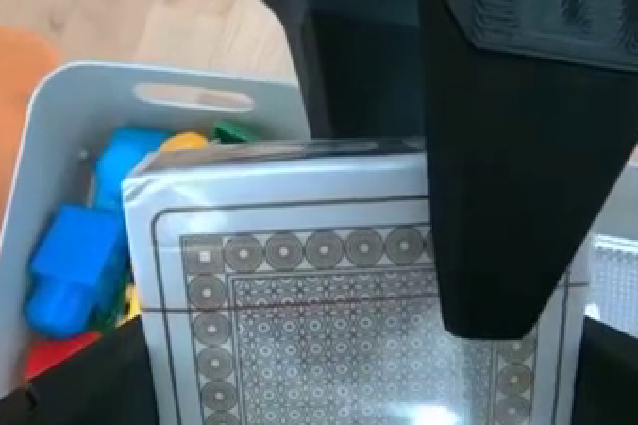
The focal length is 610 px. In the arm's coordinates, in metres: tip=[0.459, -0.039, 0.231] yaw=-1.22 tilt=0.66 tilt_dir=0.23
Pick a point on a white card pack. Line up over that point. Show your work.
White card pack: at (335, 371)
Spot straight below the gripper: (357, 330)
Error right in the picture ≈ -0.006 m
Error up in the picture ≈ -0.008 m
Picture right, in the arm's axes = (cos(yaw), sin(yaw)) = (cos(-1.22), sin(-1.22)) = (0.344, -0.939)
Picture up, in the arm's axes = (-sin(yaw), cos(yaw)) = (0.939, 0.344)
Move = error right · picture right + error up · picture up = -0.006 · (0.344, -0.939) + (-0.008) · (0.939, 0.344) = (-0.010, 0.003) m
Goal = tip + move = (0.459, -0.039) + (-0.010, 0.003) = (0.449, -0.036) m
Distance to move = √((-0.010)² + 0.003²) = 0.010 m
Already lined up (within 0.02 m)? 0.010 < 0.02, so yes
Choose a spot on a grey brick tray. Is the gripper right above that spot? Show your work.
Grey brick tray: at (51, 142)
Spot straight below the gripper: (357, 330)
Error right in the picture ≈ -0.114 m
Error up in the picture ≈ 0.110 m
Picture right, in the arm's axes = (cos(yaw), sin(yaw)) = (cos(-1.22), sin(-1.22)) = (0.344, -0.939)
Picture up, in the arm's axes = (-sin(yaw), cos(yaw)) = (0.939, 0.344)
Move = error right · picture right + error up · picture up = -0.114 · (0.344, -0.939) + 0.110 · (0.939, 0.344) = (0.064, 0.145) m
Goal = tip + move = (0.459, -0.039) + (0.064, 0.145) = (0.523, 0.106) m
Distance to move = √(0.064² + 0.145²) = 0.158 m
Lined up (within 0.02 m)? 0.158 ≥ 0.02, so no
